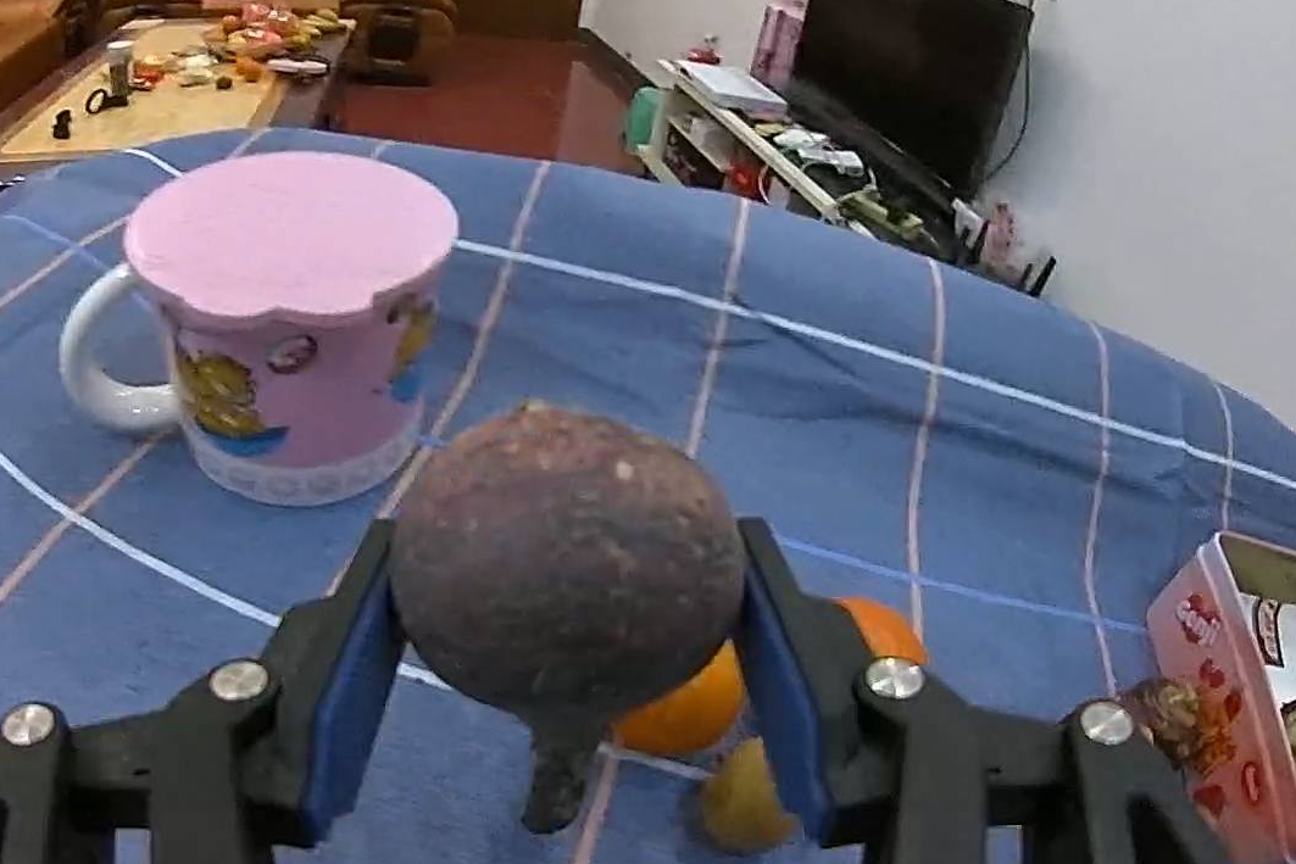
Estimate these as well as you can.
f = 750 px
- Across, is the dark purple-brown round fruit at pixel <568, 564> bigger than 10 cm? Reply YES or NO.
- NO
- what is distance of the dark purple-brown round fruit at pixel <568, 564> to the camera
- 8.8 cm
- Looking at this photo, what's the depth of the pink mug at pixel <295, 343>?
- 18.5 cm
